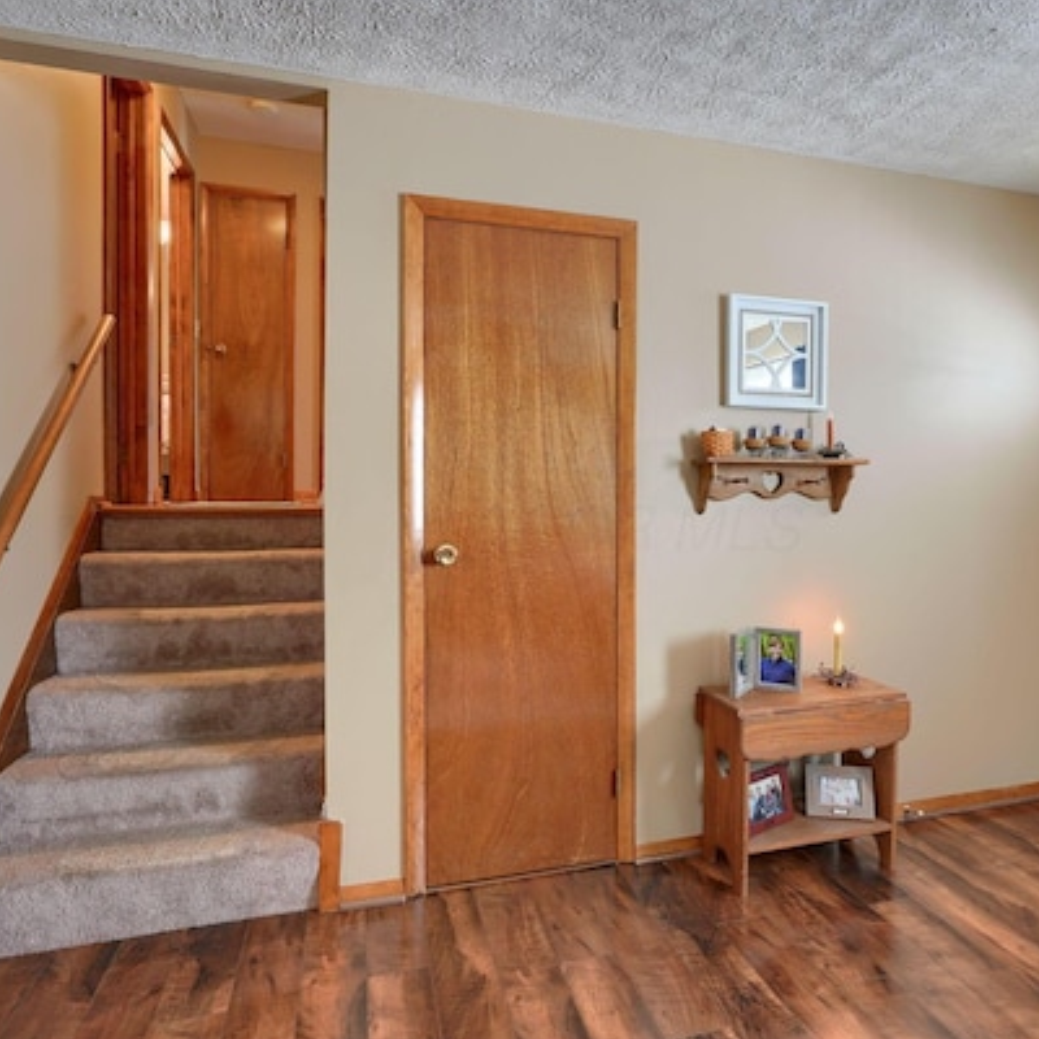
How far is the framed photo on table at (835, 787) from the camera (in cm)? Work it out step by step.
Edge pixels: (804, 791), (874, 791)
True size ≈ 23.6 cm
Size in the image = 874 - 804 = 70 px
Focal length ≈ 780 px
Distance = focal length · true size / size in the image = 780 · 23.6 / 70 = 263.0 cm
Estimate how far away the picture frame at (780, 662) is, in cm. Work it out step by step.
Edge pixels: (777, 628), (777, 689)
True size ≈ 20.5 cm
Size in the image = 689 - 628 = 61 px
Distance = focal length · true size / size in the image = 780 · 20.5 / 61 = 262.1 cm
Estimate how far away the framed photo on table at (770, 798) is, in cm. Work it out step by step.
Edge pixels: (770, 765), (770, 828)
True size ≈ 20.4 cm
Size in the image = 828 - 765 = 63 px
Distance = focal length · true size / size in the image = 780 · 20.4 / 63 = 252.6 cm
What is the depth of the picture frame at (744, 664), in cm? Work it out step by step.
Edge pixels: (742, 631), (742, 696)
True size ≈ 21.5 cm
Size in the image = 696 - 631 = 65 px
Distance = focal length · true size / size in the image = 780 · 21.5 / 65 = 258.0 cm
